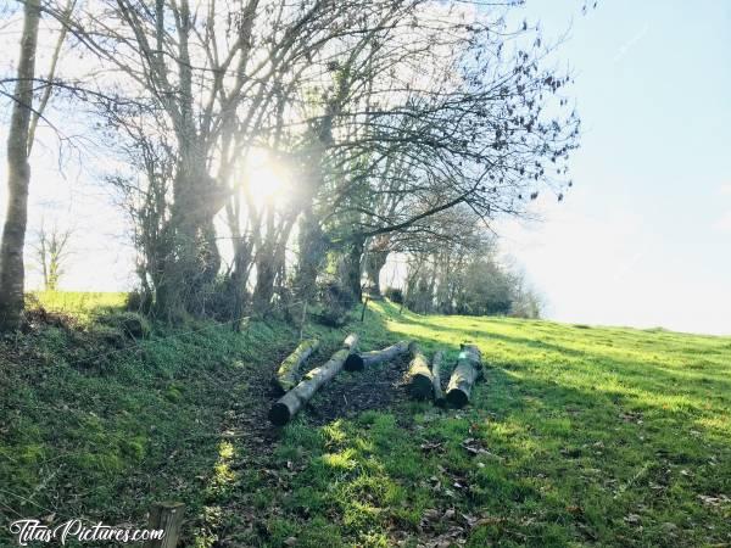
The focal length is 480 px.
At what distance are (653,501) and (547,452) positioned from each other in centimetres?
172

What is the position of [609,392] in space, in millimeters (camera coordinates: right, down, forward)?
(5744, 2793, 11328)

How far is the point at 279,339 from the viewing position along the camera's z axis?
53.7 ft

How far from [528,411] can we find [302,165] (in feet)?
31.1

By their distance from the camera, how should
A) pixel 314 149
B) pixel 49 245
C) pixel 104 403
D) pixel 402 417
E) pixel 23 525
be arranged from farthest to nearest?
pixel 49 245 → pixel 314 149 → pixel 402 417 → pixel 104 403 → pixel 23 525

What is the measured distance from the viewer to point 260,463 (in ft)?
23.6

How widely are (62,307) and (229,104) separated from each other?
17.9ft

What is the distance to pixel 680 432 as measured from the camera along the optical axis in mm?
8734

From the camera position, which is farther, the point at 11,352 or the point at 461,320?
the point at 461,320

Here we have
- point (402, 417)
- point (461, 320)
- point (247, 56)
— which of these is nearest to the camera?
point (402, 417)

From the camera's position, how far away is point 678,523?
5.90m

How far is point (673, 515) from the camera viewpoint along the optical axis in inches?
237

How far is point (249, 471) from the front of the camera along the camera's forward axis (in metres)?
6.85

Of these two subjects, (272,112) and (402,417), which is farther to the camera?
(272,112)

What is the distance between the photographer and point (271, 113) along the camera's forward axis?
1280cm

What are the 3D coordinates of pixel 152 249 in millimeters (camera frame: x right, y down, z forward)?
(-4916, -578, 11141)

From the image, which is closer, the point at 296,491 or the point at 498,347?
the point at 296,491

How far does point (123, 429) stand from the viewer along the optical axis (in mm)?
7168

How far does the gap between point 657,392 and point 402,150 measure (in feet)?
27.9

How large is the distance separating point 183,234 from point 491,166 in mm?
7353

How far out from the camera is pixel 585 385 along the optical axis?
1202cm

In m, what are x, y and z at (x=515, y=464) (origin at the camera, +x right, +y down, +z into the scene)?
(2.30, 2.92, 7.37)

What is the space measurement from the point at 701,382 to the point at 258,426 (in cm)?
1159
